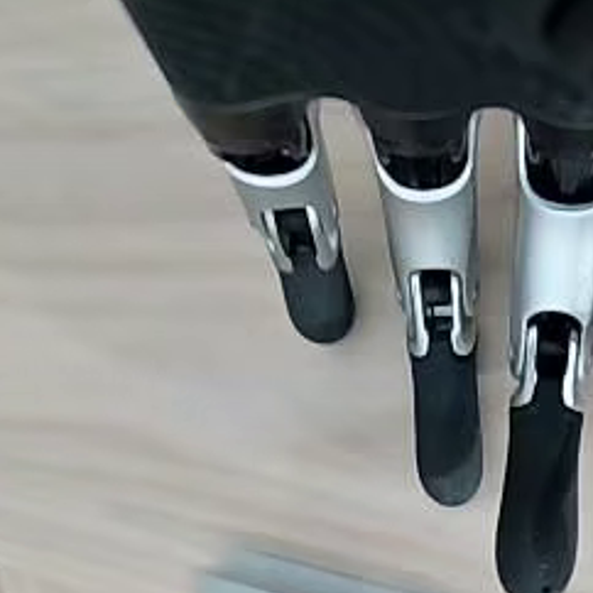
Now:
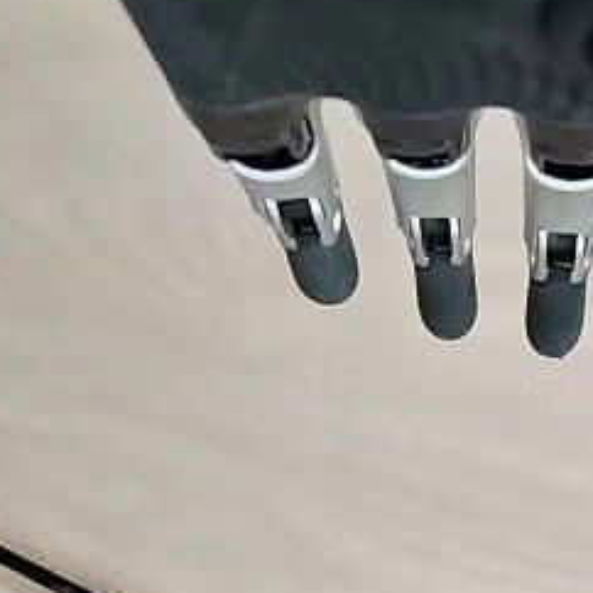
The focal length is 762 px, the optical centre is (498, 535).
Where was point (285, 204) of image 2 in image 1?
on the gripper
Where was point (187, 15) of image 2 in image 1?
on the gripper
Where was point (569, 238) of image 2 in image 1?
moved
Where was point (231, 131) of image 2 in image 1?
on the gripper
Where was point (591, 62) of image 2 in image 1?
on the gripper
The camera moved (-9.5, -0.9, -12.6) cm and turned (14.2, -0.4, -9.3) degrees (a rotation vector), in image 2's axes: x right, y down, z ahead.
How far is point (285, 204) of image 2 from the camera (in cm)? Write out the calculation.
In image 1: it moves with the camera, so can't triangulate
Estimated depth ≈ 14.7 cm
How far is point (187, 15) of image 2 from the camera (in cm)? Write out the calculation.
In image 1: it moves with the camera, so can't triangulate
Estimated depth ≈ 7.2 cm
